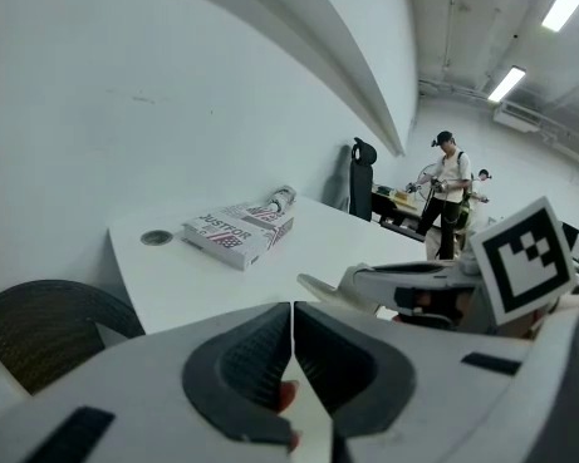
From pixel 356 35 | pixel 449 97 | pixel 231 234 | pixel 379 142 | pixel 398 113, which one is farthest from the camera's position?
pixel 449 97

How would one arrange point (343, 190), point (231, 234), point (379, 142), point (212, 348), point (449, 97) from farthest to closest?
1. point (449, 97)
2. point (379, 142)
3. point (343, 190)
4. point (231, 234)
5. point (212, 348)

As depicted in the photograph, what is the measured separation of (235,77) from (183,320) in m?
0.592

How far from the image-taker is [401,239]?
68.1cm

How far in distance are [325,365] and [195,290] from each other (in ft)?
0.846

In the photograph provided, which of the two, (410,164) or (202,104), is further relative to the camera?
(410,164)

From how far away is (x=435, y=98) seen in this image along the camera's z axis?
10.167 ft

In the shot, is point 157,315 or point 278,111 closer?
point 157,315

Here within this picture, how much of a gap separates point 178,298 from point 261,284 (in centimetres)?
13.6

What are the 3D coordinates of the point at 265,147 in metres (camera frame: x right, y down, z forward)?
(-0.087, -0.304, 0.639)

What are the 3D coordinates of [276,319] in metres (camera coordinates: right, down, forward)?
(-0.006, 0.045, 0.094)

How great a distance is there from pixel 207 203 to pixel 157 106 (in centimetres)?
30.3

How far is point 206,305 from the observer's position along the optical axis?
0.258 m

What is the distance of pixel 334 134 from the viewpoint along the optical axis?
1.037m

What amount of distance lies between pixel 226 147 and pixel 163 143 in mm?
189

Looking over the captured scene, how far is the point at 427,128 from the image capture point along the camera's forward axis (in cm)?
339.1

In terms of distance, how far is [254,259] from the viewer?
376 mm

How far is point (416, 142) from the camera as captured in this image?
3.602 m

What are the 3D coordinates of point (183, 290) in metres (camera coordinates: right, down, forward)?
(-0.162, 0.095, 0.270)

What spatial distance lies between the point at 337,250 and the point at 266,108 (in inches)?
20.47

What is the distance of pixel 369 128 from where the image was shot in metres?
1.562

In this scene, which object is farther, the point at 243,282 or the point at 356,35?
the point at 356,35

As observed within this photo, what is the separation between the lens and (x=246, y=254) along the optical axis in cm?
34.0
